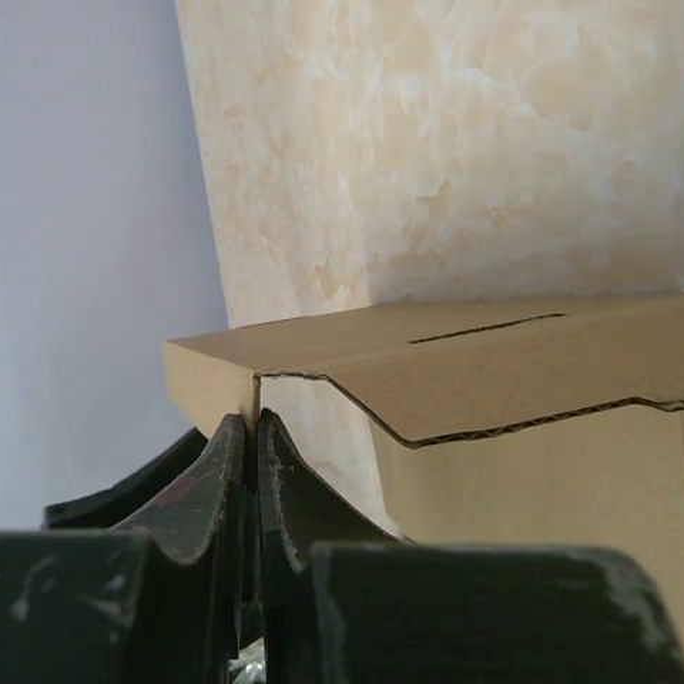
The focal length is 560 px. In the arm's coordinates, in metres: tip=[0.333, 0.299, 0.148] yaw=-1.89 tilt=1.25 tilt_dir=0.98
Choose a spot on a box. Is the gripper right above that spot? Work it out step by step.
Box: pixel (495, 466)
Where the gripper would land: (625, 335)
Error right in the picture ≈ -0.034 m
Error up in the picture ≈ -0.099 m
Picture right, in the arm's axes = (cos(yaw), sin(yaw)) = (cos(-1.89), sin(-1.89)) = (-0.314, -0.949)
Picture up, in the arm's axes = (-sin(yaw), cos(yaw)) = (0.949, -0.314)
Move = error right × picture right + error up × picture up = -0.034 × (-0.314, -0.949) + (-0.099) × (0.949, -0.314) = (-0.083, 0.063) m
Goal = tip + move = (0.333, 0.299) + (-0.083, 0.063) = (0.250, 0.362) m
Length of the move = √((-0.083)² + 0.063²) = 0.104 m
Lined up (within 0.02 m)? 0.104 ≥ 0.02, so no
